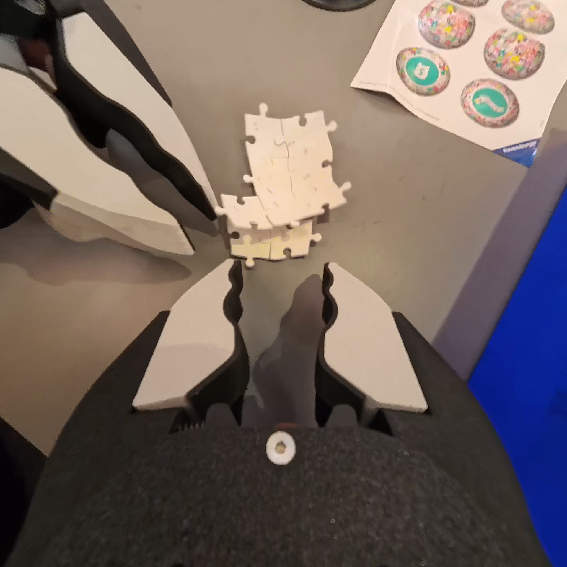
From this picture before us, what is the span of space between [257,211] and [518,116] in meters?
0.22

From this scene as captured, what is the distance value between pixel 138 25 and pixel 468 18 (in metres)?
0.27

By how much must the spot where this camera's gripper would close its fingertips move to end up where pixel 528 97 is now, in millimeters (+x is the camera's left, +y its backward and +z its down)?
(-194, -45, -136)

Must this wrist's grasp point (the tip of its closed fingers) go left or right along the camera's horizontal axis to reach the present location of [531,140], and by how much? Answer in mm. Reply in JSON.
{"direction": "right", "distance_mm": 188}

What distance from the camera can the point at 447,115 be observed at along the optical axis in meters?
0.18

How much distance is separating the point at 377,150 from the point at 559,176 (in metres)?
0.14

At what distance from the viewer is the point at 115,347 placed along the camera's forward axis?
0.474ft

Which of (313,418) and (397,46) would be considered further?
(397,46)

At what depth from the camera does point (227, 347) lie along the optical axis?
75 millimetres

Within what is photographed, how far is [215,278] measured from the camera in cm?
10.8

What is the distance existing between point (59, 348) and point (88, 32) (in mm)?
159

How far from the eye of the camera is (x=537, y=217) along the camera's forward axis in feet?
0.55

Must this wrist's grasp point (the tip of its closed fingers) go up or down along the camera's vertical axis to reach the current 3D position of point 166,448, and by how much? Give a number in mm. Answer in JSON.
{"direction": "down", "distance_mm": 44}

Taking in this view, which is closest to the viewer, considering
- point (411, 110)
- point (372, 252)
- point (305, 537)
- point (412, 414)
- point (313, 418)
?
point (305, 537)

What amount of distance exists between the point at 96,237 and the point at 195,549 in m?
0.13

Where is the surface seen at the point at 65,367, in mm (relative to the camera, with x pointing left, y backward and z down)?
(130, -141, 50)

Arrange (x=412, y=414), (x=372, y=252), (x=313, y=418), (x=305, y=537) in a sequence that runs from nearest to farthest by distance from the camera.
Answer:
(x=305, y=537) < (x=412, y=414) < (x=313, y=418) < (x=372, y=252)

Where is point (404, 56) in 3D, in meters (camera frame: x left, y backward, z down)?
(-0.096, -0.190, -0.181)

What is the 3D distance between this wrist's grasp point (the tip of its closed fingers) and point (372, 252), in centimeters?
6.4

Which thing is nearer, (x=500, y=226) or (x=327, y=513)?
(x=327, y=513)

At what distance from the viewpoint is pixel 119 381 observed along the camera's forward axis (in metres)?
0.07

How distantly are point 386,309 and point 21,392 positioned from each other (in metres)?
0.20

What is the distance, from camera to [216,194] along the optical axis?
165 mm

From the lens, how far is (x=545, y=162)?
177mm

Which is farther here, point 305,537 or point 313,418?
point 313,418

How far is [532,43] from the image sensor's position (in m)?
0.19

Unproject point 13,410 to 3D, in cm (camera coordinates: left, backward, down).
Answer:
(15.5, -13.6, 7.3)
